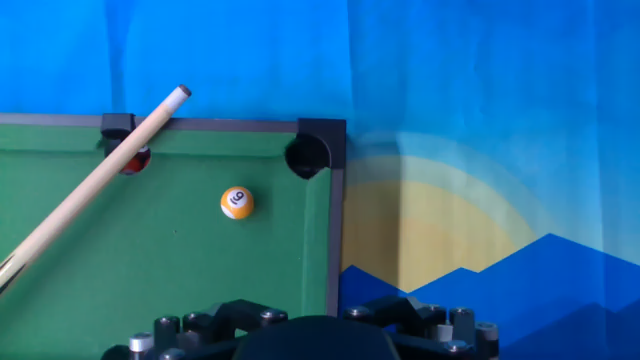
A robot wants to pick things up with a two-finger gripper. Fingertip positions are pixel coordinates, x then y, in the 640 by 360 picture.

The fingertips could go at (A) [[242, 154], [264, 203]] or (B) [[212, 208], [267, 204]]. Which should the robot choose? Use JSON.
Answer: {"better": "B", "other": "slips"}

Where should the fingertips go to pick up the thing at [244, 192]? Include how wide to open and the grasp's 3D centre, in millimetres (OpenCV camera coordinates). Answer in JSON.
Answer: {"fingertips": [[230, 174], [249, 229]], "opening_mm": 47, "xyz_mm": [-67, 21, 363]}

